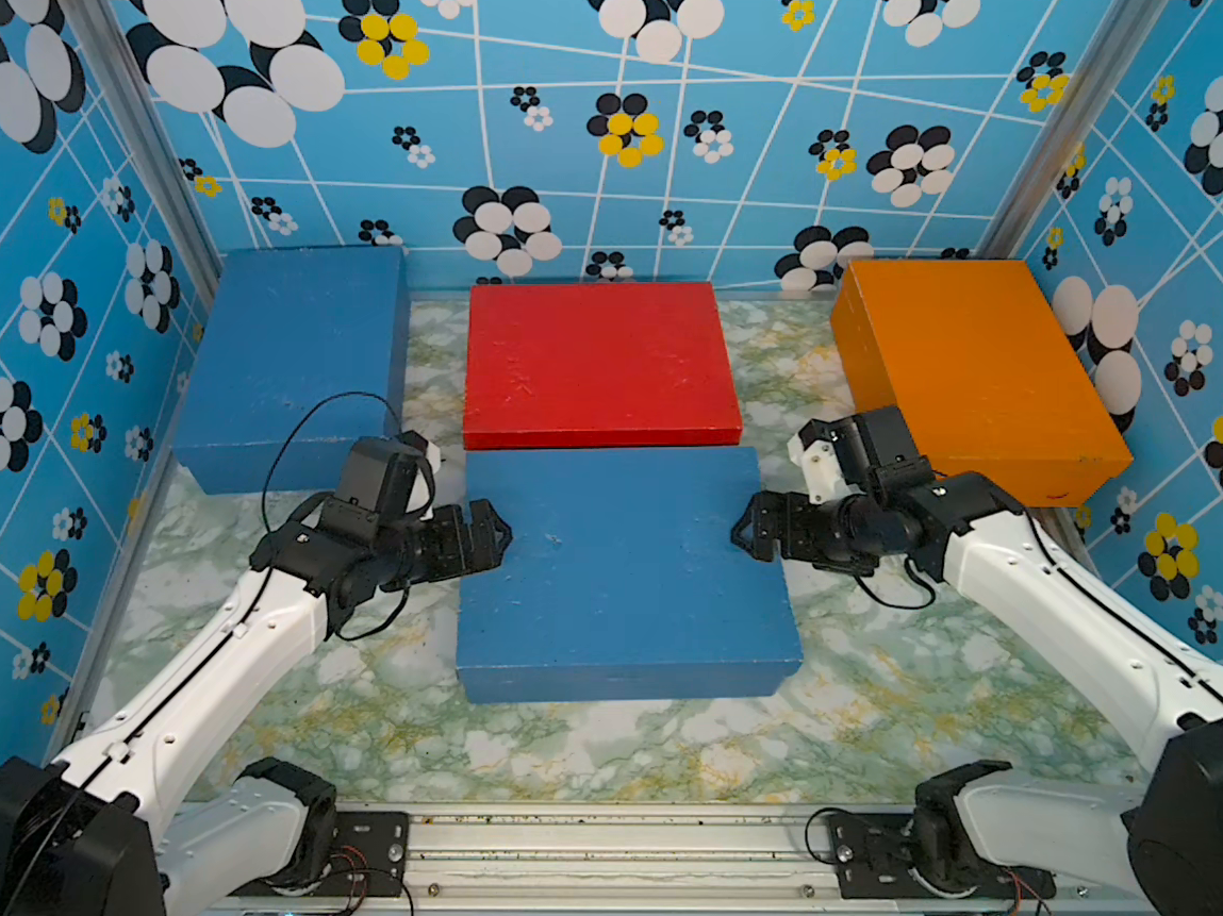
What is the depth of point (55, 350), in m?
0.875
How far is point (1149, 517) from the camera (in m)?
0.895
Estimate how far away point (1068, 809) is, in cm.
53.9
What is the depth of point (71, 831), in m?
0.441
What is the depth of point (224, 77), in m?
0.990
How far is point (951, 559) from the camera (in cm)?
57.6
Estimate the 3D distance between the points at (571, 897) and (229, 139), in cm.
97.8
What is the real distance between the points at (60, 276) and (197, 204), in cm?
29.0
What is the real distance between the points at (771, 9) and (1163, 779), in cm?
81.6
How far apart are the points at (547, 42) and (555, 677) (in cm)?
73.0
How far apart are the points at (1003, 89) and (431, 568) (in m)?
0.913
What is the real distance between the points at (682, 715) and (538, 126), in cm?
74.1
